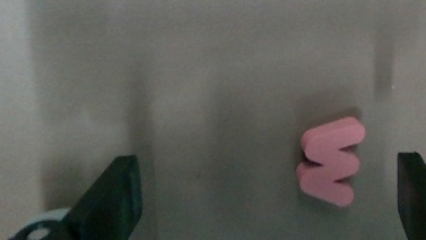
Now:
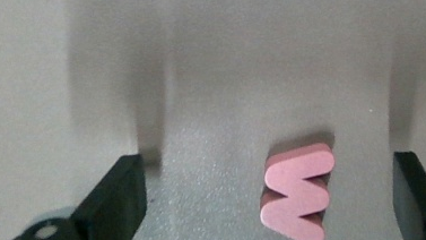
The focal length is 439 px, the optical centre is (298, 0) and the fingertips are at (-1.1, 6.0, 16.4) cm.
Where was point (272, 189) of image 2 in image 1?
[310, 159]
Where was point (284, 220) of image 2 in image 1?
[319, 185]
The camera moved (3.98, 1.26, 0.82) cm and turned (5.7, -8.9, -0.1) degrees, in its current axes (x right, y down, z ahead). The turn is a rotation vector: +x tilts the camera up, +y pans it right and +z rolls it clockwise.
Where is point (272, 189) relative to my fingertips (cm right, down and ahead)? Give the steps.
In image 1: (310, 159)
Lens distortion: small
With the camera's turn undone = (310, 159) rotated by (-5.7, 8.9, 0.1) degrees = (381, 214)
Shift in x = 381 - 272 = 109 px
Pixels from centre = 381 - 298 = 83 px
Depth = (focal length * move right - pixels from centre * move ahead) / shift = (439 * 3.98 - 83 * 0.82) / 109 = (1747.22 - 68.06) / 109 = 1679.16 / 109 = 15.4 cm
Right of the camera = (x - centre x) * depth / focal length = (272 - 298) * 15.4 / 439 = -0.9 cm
Down from the camera = (y - centre y) * depth / focal length = (189 - 0) * 15.4 / 439 = 6.6 cm
From the fingertips = (right, down, depth) - fingertips = (-0.9, 6.6, 15.4) - (-1.1, 6.0, 16.4) = (0.2, 0.6, -1.0) cm
Would closing now pinch that exact spot? yes
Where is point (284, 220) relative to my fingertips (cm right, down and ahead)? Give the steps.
In image 1: (319, 185)
Lens distortion: small
With the camera's turn undone = (319, 185) rotated by (-5.7, 8.9, 0.1) degrees = (391, 244)
Shift in x = 391 - 284 = 107 px
Pixels from centre = 391 - 298 = 93 px
Depth = (focal length * move right - pixels from centre * move ahead) / shift = (439 * 3.98 - 93 * 0.82) / 107 = (1747.22 - 76.26) / 107 = 1670.96 / 107 = 15.6 cm
Right of the camera = (x - centre x) * depth / focal length = (284 - 298) * 15.6 / 439 = -0.5 cm
Down from the camera = (y - centre y) * depth / focal length = (220 - 0) * 15.6 / 439 = 7.8 cm
From the fingertips = (right, down, depth) - fingertips = (-0.5, 7.8, 15.6) - (-1.1, 6.0, 16.4) = (0.6, 1.8, -0.8) cm
Would closing now pinch that exact spot? maybe
